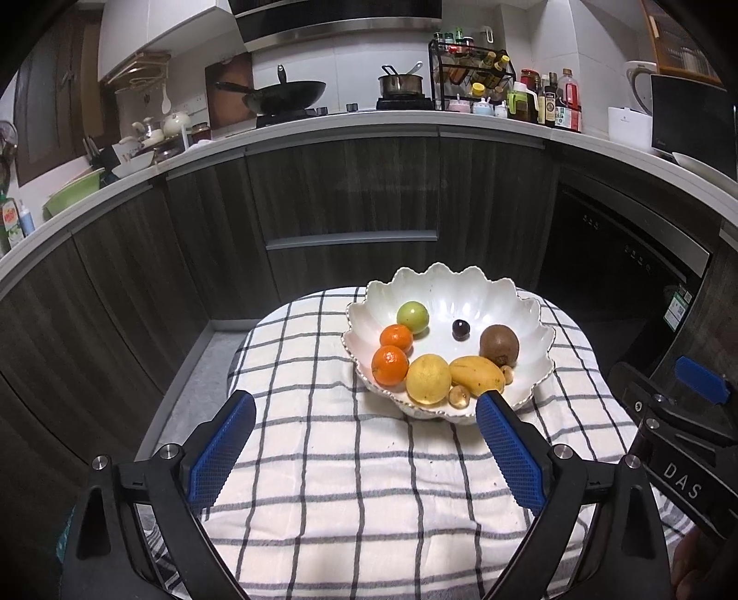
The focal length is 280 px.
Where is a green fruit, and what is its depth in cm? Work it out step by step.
Position in the image: (412, 315)
Endpoints: (400, 307), (427, 325)
Size in the image = √((427 − 400)² + (325 − 307)²) = 32 px
Actual size ≈ 4.8 cm
Distance = focal length × actual size / size in the image = 280 × 4.8 / 32 = 42.0 cm
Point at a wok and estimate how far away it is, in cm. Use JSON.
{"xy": [281, 96], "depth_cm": 75.8}
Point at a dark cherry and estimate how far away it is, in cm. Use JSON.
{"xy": [460, 329], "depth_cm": 40.6}
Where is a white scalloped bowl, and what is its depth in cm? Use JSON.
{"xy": [461, 286], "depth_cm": 46.1}
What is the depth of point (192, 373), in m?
1.033
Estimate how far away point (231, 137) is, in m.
0.681
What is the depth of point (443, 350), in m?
0.404
